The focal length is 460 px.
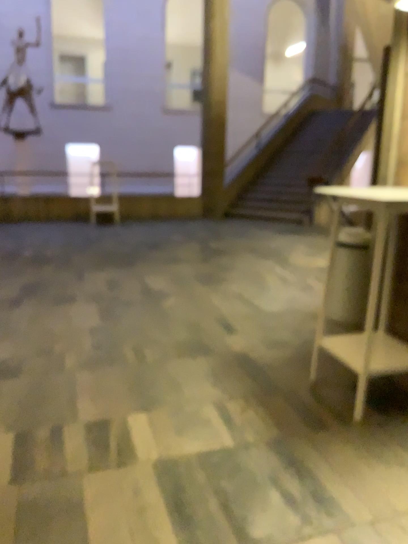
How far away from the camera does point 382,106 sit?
2918 millimetres

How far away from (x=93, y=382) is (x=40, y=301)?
1738 mm

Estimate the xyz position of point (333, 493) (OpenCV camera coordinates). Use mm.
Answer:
(547, 951, 1936)

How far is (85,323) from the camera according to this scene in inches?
150

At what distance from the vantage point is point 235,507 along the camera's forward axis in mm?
1839

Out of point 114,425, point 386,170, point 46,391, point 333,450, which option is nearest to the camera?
point 333,450

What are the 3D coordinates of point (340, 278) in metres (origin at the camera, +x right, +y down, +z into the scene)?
(1.11, 0.10, 3.74)

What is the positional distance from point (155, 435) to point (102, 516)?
0.56m

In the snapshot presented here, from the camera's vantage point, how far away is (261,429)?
2381mm

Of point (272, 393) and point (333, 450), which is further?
point (272, 393)

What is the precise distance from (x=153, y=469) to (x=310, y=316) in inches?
95.1

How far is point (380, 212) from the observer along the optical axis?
2326 millimetres

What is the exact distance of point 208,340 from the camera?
354 centimetres

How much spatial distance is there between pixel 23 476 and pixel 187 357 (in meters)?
1.43

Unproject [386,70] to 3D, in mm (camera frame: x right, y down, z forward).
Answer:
(1142, -1218, 2875)

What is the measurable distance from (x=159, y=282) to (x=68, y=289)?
3.07ft

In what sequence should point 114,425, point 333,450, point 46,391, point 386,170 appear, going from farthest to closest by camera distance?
point 386,170
point 46,391
point 114,425
point 333,450

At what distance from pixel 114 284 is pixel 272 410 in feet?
8.78

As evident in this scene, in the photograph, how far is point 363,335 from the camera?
260cm

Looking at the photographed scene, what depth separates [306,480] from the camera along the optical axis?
6.57ft

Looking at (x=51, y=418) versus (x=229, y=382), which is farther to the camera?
(x=229, y=382)

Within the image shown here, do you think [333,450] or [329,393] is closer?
[333,450]

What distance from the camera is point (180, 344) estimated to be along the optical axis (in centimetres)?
345
